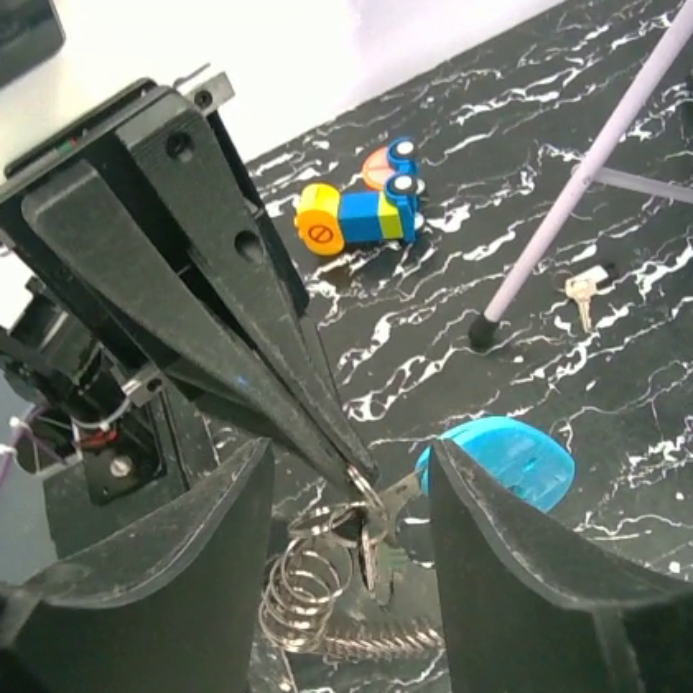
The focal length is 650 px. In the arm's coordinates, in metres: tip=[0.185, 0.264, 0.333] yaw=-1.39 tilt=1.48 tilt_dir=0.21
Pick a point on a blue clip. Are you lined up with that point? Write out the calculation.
Blue clip: pixel (514, 451)
Where the gripper would land if it went straight down: (479, 687)
Gap right in the image ≈ 0.037 m
Gap up in the image ≈ 0.037 m
Image right, in the arm's axes = (cos(yaw), sin(yaw)) = (cos(-1.39), sin(-1.39)) = (0.180, -0.984)
Image up, in the arm's axes = (-sin(yaw), cos(yaw)) = (0.984, 0.180)
Move = gap right × image right + gap up × image up = 0.037 × (0.180, -0.984) + 0.037 × (0.984, 0.180) = (0.043, -0.030) m
New position = tip + move = (0.185, 0.264) + (0.043, -0.030) = (0.228, 0.234) m
Length of the move = √(0.043² + (-0.030)²) = 0.052 m
Lined up (within 0.02 m)? 0.052 ≥ 0.02, so no
